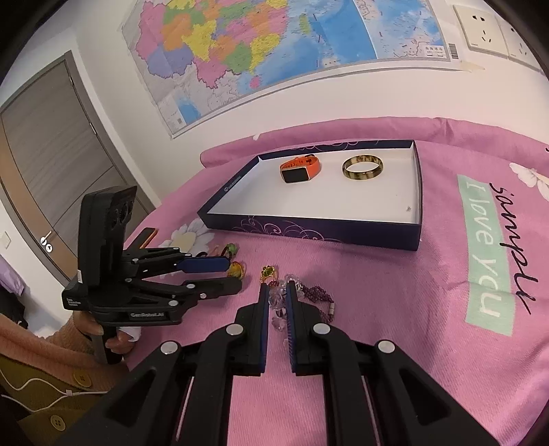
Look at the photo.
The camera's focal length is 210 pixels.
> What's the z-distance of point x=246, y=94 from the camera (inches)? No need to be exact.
17 inches
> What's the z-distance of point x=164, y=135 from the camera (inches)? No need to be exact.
29 inches
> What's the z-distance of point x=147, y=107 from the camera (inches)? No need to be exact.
26 inches
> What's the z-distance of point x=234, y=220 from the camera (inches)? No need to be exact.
10 inches
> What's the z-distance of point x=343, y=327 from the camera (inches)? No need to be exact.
6 inches
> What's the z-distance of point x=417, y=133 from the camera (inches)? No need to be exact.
11 inches
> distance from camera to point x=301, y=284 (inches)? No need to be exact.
7 inches
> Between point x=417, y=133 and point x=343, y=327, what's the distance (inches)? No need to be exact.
13 inches
